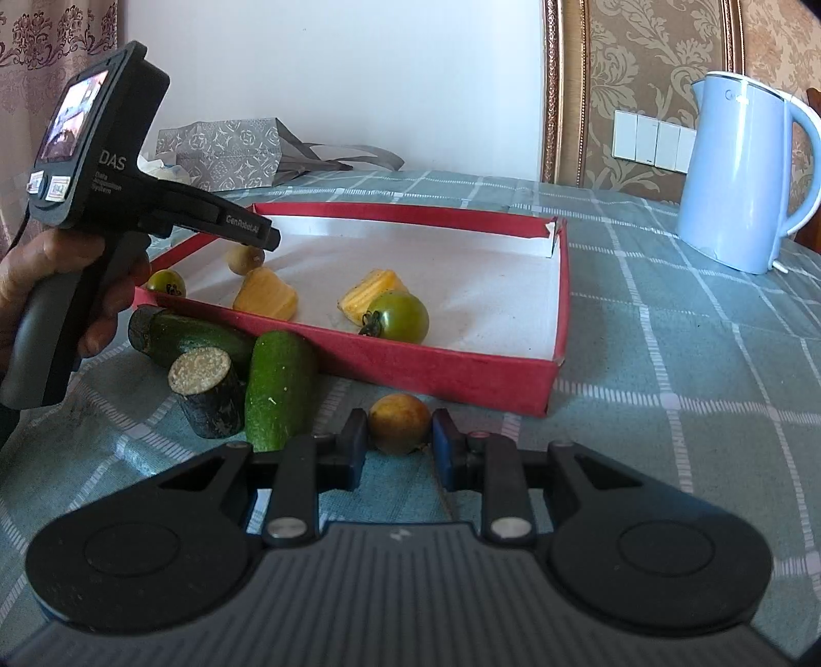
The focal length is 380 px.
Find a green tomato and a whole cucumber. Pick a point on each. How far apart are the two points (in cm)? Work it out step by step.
Green tomato: pixel (397, 316), depth ≈ 19.8 cm
Whole cucumber: pixel (283, 362), depth ≈ 16.8 cm
Gap across the image ≈ 5.6 cm
Depth gap = 19.8 - 16.8 = 3.0 cm
Total distance = √(gap across the image² + depth gap²) = √(5.6² + 3.0²) = 6.4 cm
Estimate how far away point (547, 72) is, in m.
0.512
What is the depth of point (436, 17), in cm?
58.4
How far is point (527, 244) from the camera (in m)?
0.308
